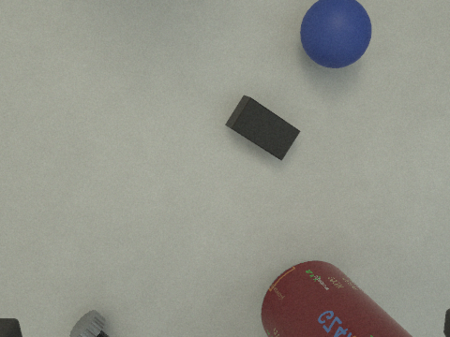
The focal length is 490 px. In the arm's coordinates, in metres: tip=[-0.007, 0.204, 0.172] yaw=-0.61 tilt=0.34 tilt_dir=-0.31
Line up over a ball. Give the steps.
Ball: pixel (336, 32)
Spot straight below the gripper: (153, 159)
Error right in the image ≈ 0.096 m
Error up in the image ≈ 0.067 m
Image right, in the arm's axes = (cos(yaw), sin(yaw)) = (cos(-0.61), sin(-0.61)) = (0.820, -0.573)
Image up, in the arm's axes = (-sin(yaw), cos(yaw)) = (0.573, 0.820)
Move = error right × image right + error up × image up = 0.096 × (0.820, -0.573) + 0.067 × (0.573, 0.820) = (0.117, 0.000) m
Goal = tip + move = (-0.007, 0.204) + (0.117, 0.000) = (0.110, 0.204) m
Length of the move = √(0.117² + 0.000²) = 0.117 m
Lined up before moving (within 0.02 m)? 0.117 ≥ 0.02, so no
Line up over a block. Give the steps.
Block: pixel (262, 127)
Spot straight below the gripper: (153, 159)
Error right in the image ≈ 0.062 m
Error up in the image ≈ 0.016 m
Image right, in the arm's axes = (cos(yaw), sin(yaw)) = (cos(-0.61), sin(-0.61)) = (0.820, -0.573)
Image up, in the arm's axes = (-sin(yaw), cos(yaw)) = (0.573, 0.820)
Move = error right × image right + error up × image up = 0.062 × (0.820, -0.573) + 0.016 × (0.573, 0.820) = (0.060, -0.022) m
Goal = tip + move = (-0.007, 0.204) + (0.060, -0.022) = (0.053, 0.182) m
Length of the move = √(0.060² + (-0.022)²) = 0.064 m
Lined up before moving (within 0.02 m)? 0.064 ≥ 0.02, so no
